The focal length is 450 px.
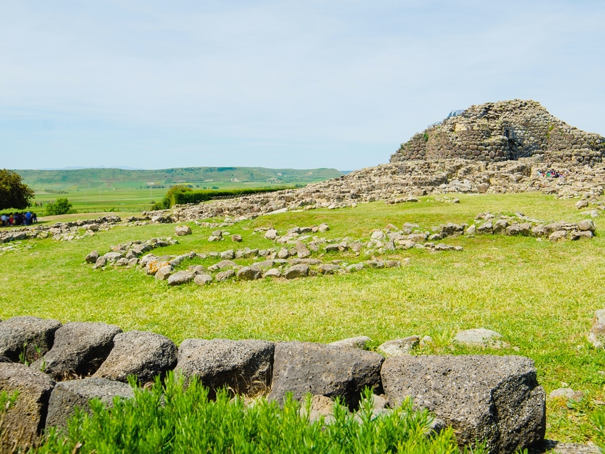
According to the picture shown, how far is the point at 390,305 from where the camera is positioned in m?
8.98

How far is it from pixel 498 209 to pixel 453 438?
19.3 meters

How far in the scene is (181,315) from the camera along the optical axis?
9.25 m

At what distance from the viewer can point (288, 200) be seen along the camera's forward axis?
105 ft

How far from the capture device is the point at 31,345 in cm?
597

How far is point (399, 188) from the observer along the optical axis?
31828 mm

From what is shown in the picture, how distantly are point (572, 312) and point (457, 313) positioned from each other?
192 cm

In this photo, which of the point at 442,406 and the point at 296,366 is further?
the point at 296,366

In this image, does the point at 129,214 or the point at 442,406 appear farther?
the point at 129,214

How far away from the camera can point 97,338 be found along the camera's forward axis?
5742 mm

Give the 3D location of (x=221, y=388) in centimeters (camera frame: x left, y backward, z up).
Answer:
(93, -513, -185)

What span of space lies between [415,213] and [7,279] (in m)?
17.1

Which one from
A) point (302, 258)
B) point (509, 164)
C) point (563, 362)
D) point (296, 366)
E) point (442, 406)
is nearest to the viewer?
point (442, 406)

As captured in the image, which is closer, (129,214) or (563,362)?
(563,362)

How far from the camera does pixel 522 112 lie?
150 feet

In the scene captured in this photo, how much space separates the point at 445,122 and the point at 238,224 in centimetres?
2943

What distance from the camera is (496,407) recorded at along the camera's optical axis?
4.04 metres

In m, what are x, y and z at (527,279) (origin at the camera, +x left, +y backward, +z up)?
(-5.14, -10.17, -1.21)

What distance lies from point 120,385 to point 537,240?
544 inches

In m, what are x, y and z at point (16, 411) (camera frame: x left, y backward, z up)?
(2.64, -4.11, -1.70)

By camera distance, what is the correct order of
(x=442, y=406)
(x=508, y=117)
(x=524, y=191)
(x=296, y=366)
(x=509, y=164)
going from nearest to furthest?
(x=442, y=406) < (x=296, y=366) < (x=524, y=191) < (x=509, y=164) < (x=508, y=117)

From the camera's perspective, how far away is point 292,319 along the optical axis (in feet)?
27.7

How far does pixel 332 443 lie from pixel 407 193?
91.2 ft
